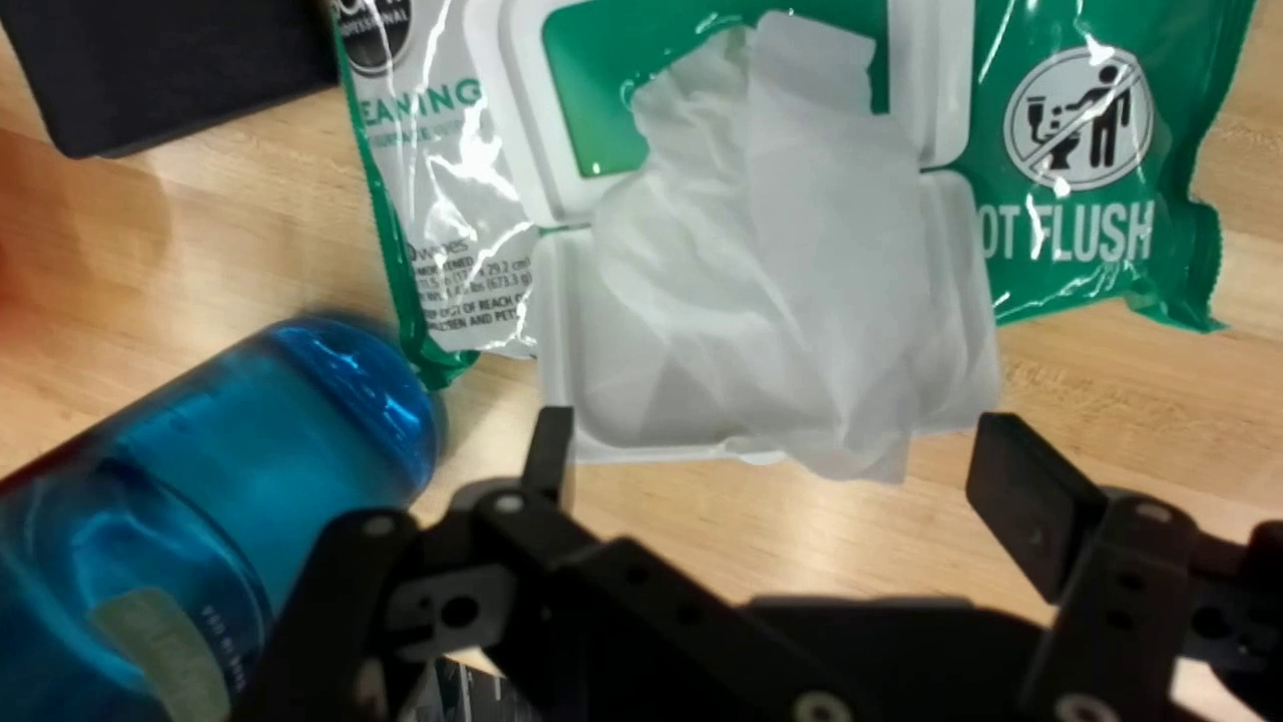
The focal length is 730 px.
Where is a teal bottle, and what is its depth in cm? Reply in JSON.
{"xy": [260, 432], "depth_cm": 22.4}
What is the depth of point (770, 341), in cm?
16.8
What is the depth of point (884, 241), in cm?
14.9
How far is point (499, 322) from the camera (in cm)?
20.9
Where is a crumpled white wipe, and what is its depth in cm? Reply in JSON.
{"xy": [801, 231], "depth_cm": 15.2}
